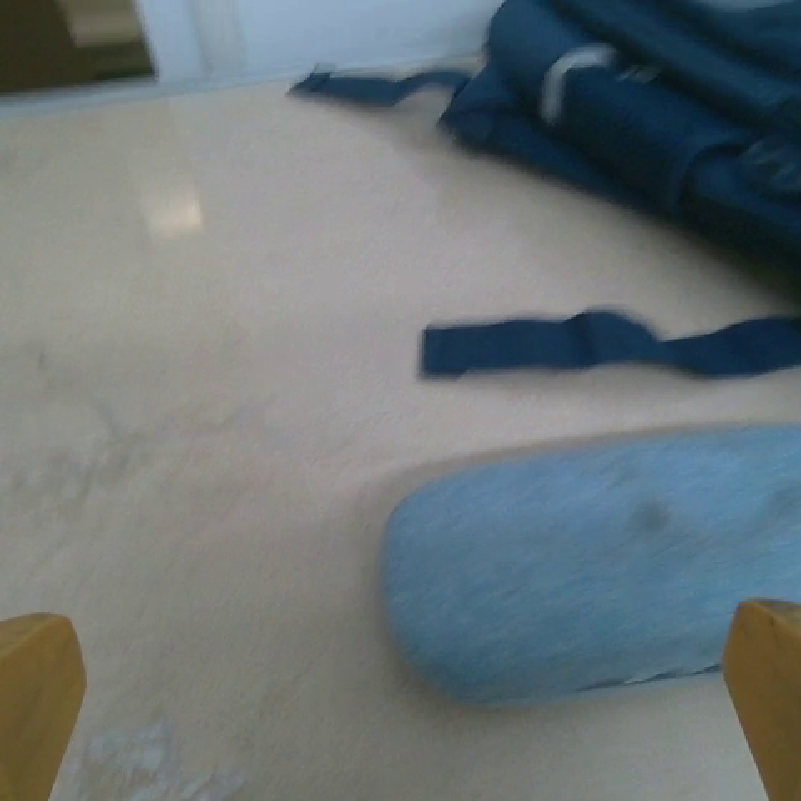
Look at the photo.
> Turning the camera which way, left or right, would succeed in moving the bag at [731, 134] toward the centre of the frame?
Right
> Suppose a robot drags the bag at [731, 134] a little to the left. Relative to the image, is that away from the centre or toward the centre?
Toward the centre
